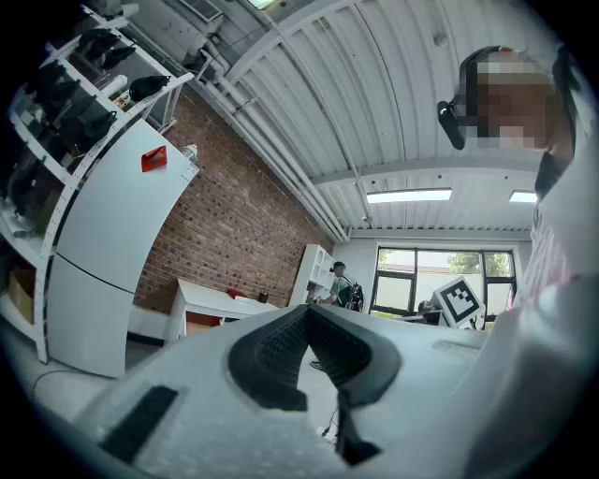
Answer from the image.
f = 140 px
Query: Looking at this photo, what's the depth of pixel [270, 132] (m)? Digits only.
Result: 1.41
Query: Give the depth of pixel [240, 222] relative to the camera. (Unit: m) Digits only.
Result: 1.67
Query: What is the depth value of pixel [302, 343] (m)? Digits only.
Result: 0.09
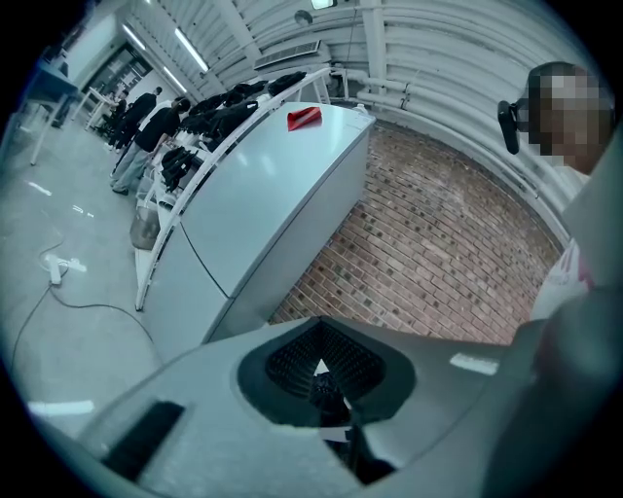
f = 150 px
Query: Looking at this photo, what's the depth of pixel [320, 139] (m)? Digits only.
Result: 0.47
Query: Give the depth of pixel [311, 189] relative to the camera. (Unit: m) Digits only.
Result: 0.44
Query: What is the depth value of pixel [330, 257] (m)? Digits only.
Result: 1.00
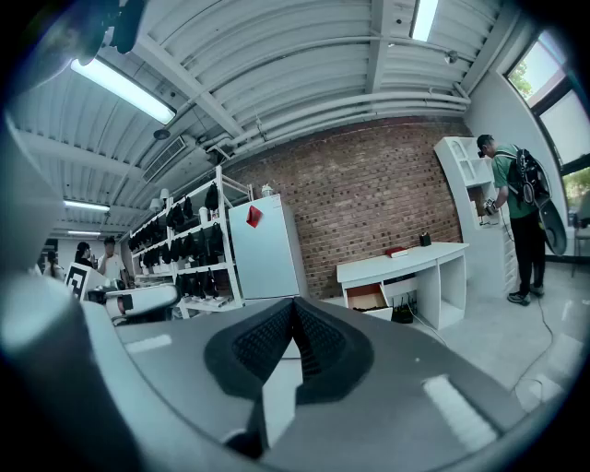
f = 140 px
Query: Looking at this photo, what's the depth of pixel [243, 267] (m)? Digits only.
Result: 1.18
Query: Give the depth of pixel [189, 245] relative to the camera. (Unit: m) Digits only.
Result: 1.25
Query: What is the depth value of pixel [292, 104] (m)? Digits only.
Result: 1.55
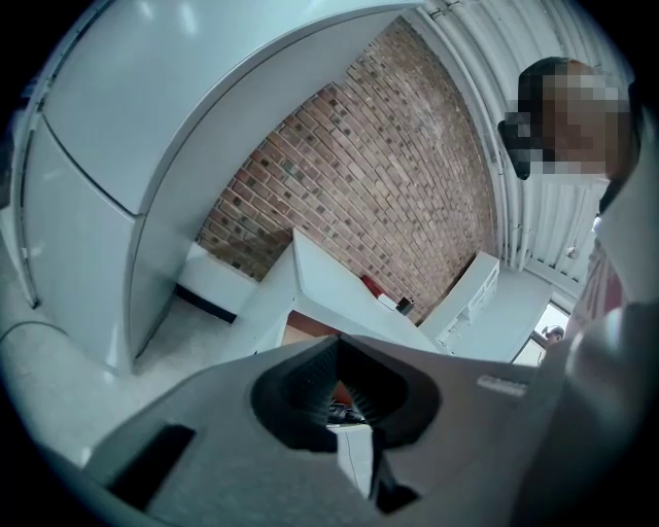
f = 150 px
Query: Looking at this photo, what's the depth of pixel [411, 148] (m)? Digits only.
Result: 0.83
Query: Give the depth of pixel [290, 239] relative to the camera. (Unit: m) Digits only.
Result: 0.85
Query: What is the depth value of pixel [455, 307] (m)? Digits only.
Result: 1.42
